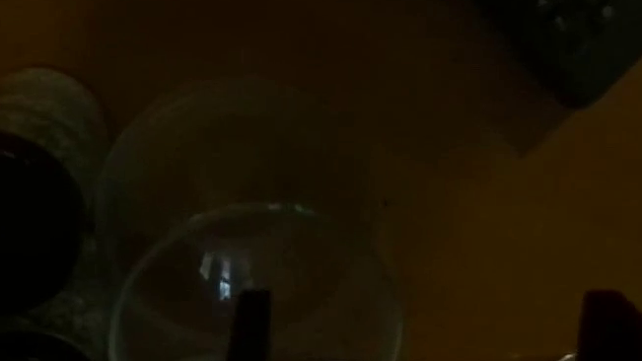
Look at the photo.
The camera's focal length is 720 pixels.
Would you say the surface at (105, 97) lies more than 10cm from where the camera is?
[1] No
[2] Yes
2

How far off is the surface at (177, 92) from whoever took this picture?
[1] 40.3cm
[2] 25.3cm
2

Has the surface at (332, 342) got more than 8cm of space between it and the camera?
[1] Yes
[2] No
1

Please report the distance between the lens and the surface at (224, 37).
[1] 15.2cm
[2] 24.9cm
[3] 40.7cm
2

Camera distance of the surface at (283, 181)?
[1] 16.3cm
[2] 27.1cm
2

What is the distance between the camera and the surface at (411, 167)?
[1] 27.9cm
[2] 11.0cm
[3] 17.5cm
1

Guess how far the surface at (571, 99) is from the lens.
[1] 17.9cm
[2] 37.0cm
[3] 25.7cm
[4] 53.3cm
3

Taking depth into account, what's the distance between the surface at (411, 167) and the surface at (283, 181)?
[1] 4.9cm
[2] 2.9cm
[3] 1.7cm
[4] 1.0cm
1

